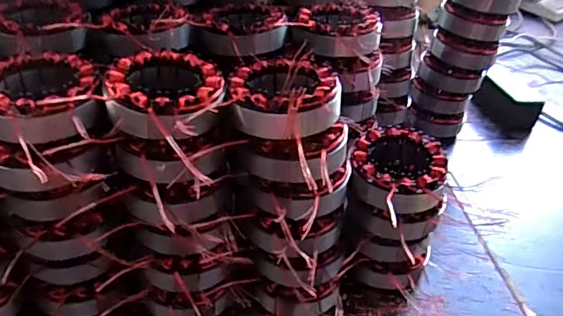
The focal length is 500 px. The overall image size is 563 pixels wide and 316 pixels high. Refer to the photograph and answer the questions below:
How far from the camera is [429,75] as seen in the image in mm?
701

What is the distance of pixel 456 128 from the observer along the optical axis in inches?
29.02

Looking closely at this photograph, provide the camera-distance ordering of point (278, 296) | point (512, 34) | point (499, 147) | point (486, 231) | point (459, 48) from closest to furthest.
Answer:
point (278, 296) → point (486, 231) → point (459, 48) → point (499, 147) → point (512, 34)

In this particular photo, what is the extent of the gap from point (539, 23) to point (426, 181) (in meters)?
0.970

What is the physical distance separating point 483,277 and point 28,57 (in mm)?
478

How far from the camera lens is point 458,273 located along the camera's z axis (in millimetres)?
531

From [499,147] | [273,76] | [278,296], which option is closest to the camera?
[273,76]

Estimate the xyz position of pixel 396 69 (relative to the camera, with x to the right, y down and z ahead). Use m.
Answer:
(0.143, -0.111, 0.630)

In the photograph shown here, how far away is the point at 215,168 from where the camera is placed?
1.315ft

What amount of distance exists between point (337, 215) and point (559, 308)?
266 mm

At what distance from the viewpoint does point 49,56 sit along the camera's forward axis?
1.284 feet

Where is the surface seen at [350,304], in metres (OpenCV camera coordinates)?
(0.067, 0.143, 0.494)

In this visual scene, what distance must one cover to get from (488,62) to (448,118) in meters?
0.094

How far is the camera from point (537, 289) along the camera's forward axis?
0.526m

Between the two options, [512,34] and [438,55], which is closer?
[438,55]

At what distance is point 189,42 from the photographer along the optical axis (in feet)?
1.594

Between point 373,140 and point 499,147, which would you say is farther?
point 499,147

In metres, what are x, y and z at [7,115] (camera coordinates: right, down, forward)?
(-0.181, -0.028, 0.332)

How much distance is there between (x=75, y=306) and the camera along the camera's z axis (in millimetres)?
445

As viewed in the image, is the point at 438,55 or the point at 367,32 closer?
the point at 367,32

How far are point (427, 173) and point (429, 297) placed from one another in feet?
0.480

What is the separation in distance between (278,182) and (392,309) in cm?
18.8

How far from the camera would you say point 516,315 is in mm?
494
